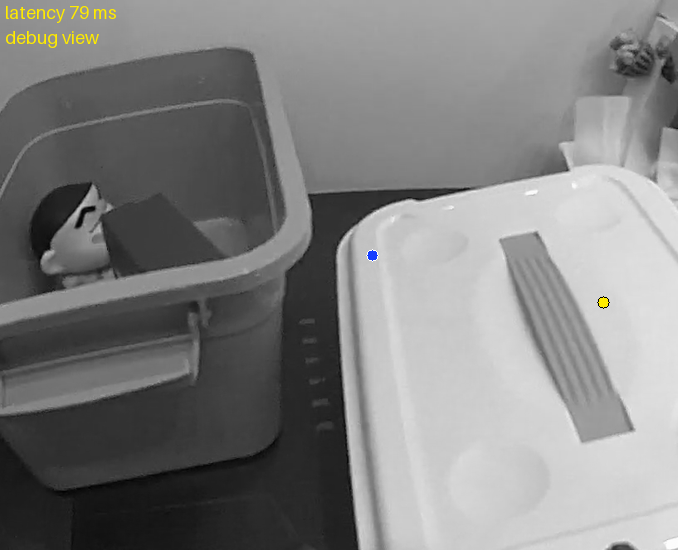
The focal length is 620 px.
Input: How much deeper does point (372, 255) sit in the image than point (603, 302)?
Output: ~3 inches.
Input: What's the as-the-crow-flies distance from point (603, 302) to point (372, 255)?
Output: ~5 inches.
